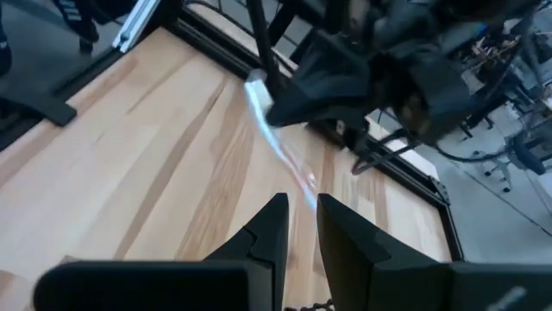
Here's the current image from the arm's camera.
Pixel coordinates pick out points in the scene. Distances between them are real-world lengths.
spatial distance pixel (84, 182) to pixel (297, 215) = 0.27 m
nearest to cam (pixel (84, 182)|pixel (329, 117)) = Pixel (329, 117)
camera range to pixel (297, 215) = 0.42 m
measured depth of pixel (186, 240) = 0.31 m
